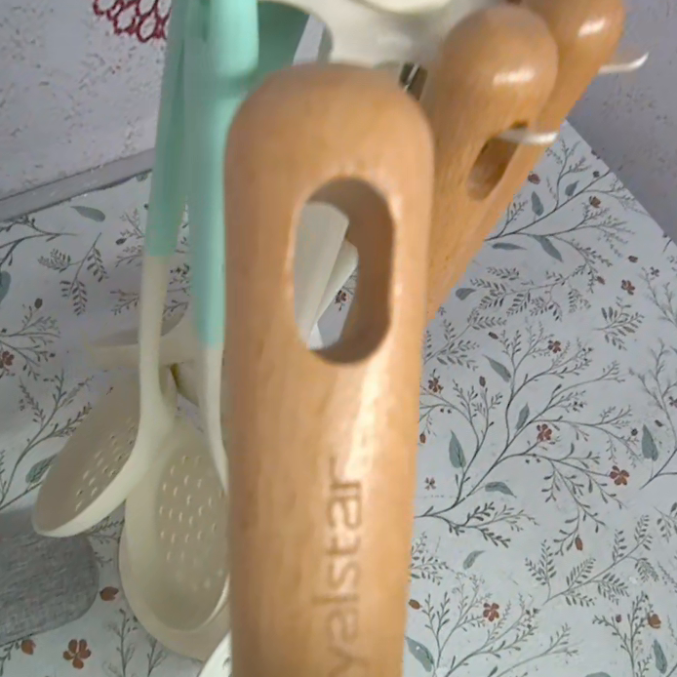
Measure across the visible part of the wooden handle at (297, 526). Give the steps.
Real size ≈ 1.9 cm
Opposite edges: (230, 525), (410, 530)
Size in the image = √((410 − 230)² + (530 − 525)²) = 180 px
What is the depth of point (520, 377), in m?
0.59
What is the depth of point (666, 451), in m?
0.59
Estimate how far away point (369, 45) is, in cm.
11.8
